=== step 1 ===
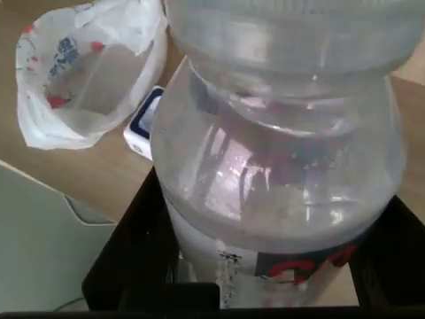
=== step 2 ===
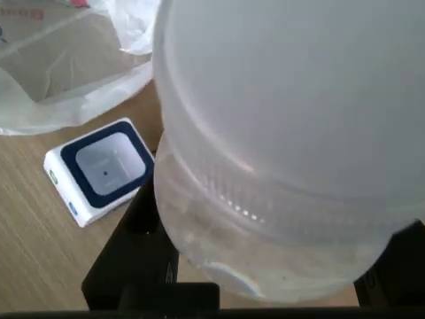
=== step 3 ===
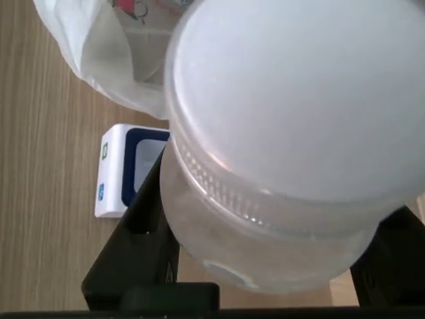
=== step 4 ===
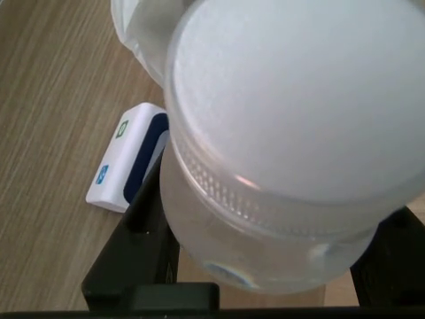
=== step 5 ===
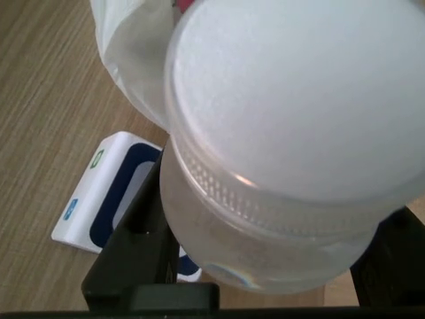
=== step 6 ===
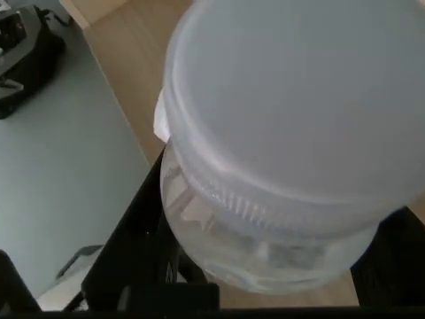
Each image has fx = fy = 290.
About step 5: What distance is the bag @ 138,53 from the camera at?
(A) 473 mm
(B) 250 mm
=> B
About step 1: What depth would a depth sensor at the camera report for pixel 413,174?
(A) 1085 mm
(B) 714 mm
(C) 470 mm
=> C
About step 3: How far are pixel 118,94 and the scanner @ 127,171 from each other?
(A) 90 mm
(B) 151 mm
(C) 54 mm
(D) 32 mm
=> A
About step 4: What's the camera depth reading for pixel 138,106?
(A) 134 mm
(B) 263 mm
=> B
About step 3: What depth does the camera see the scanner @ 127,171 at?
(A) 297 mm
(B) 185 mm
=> A
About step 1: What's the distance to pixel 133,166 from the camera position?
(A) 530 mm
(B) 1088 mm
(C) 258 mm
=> A
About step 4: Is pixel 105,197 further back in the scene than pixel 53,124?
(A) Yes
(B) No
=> B
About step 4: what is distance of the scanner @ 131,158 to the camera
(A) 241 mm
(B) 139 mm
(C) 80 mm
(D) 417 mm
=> A
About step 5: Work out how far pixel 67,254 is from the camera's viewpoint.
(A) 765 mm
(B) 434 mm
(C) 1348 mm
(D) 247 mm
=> D
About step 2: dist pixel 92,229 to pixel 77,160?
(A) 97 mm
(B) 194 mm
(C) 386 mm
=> A
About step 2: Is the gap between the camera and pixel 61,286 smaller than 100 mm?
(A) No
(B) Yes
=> A
